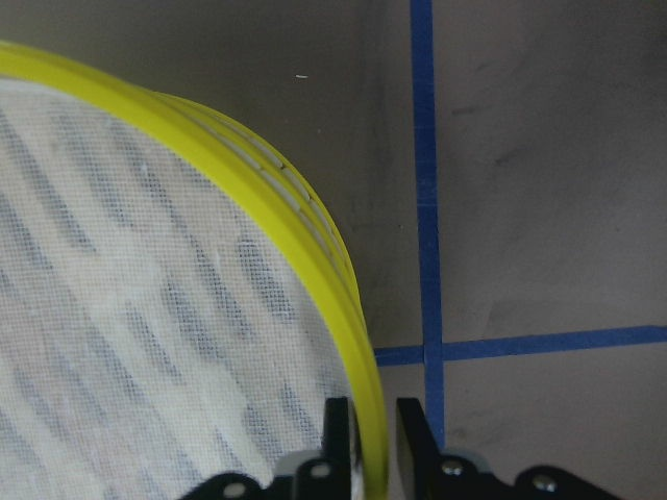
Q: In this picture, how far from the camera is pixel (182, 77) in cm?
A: 21.9cm
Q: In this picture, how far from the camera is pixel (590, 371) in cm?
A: 25.5cm
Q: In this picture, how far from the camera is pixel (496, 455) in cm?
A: 26.3cm
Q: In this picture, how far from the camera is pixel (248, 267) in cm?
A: 14.9cm
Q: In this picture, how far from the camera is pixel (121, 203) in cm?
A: 14.6cm
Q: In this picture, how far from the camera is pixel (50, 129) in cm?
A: 13.6cm
